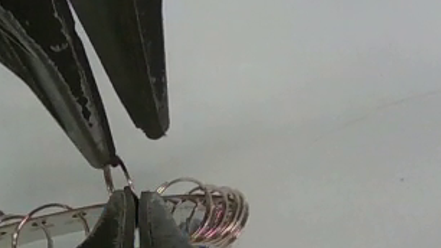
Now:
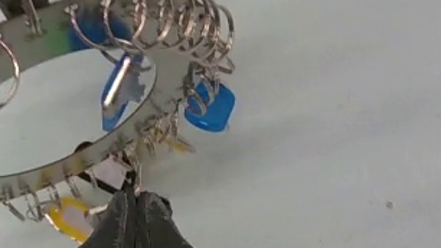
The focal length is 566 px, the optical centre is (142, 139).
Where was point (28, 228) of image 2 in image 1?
out of view
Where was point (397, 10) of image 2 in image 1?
[285, 162]
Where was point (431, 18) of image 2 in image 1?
[313, 173]
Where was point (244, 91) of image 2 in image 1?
hidden
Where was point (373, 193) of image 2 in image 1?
out of view
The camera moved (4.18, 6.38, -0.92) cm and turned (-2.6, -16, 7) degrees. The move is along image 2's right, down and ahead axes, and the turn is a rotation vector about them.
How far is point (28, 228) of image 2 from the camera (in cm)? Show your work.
Match in image 1: out of view, so can't triangulate
Depth ≈ 32.0 cm
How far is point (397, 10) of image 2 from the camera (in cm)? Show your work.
Match in image 1: (285, 162)
Lens distortion: small
Without the rotation = (285, 162) rotated by (2.6, 16, -7) degrees = (471, 107)
Shift in y = 107 - 10 = 97 px
Pixels from centre = 107 - 139 = -32 px
Depth = (focal length × move down - pixels from centre × move ahead) / shift = (566 × 6.38 - (-32) × (-0.92)) / 97 = (3611.08 - 29.44) / 97 = 3581.64 / 97 = 36.9 cm
